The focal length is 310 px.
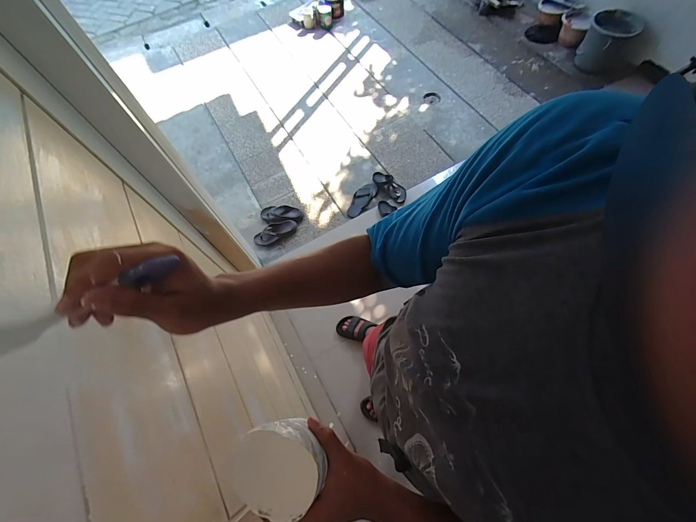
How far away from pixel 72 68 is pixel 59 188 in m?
0.310

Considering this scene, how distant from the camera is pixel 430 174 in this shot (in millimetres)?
2037

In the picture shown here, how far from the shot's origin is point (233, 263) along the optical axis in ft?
4.327

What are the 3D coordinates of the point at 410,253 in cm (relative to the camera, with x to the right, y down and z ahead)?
(7.6, -0.9, 37.7)

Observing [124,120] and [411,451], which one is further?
[124,120]

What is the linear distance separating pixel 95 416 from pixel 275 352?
48.35 inches

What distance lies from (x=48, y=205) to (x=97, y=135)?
38.2 cm

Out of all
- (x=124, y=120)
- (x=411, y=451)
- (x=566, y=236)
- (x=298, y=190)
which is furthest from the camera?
(x=298, y=190)

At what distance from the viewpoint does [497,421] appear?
0.718ft

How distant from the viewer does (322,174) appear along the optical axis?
6.924 ft

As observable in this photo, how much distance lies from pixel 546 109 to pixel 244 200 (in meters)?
2.017

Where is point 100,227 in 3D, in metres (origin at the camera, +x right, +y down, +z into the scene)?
(-0.403, -0.055, 0.506)

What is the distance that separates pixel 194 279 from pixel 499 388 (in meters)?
0.257

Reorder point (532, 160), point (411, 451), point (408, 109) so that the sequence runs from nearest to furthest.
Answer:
point (532, 160)
point (411, 451)
point (408, 109)

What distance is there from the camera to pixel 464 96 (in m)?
2.397

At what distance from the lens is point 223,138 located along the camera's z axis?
91.34 inches

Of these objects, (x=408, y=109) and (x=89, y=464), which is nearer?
(x=89, y=464)

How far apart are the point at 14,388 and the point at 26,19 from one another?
0.630 meters

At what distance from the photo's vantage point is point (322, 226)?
75.45 inches

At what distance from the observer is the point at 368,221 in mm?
1935

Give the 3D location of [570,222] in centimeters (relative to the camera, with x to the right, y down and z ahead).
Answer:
(14.1, -2.4, 19.7)

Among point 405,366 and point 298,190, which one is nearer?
point 405,366

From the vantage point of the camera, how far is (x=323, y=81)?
2.579 meters
